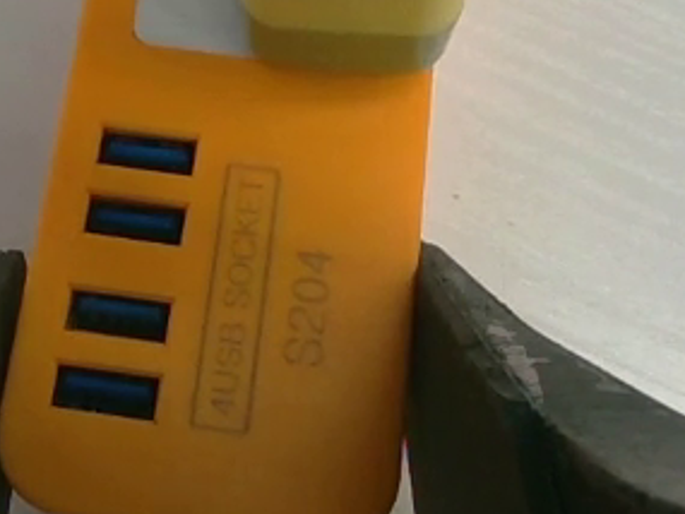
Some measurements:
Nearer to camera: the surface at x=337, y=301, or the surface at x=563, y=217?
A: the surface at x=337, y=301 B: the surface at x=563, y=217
A: the surface at x=337, y=301
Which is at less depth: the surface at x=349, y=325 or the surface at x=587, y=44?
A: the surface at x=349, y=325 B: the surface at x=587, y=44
A: the surface at x=349, y=325
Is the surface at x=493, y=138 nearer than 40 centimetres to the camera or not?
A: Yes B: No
A: Yes
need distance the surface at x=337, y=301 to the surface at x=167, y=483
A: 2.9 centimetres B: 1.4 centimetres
A: 2.9 centimetres
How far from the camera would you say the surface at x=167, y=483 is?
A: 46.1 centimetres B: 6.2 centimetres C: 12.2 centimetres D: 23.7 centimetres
C: 12.2 centimetres
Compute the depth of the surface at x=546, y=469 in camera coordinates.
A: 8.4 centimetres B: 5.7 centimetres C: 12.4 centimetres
A: 8.4 centimetres
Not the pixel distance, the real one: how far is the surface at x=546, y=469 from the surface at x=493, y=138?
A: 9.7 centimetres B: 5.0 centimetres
A: 9.7 centimetres
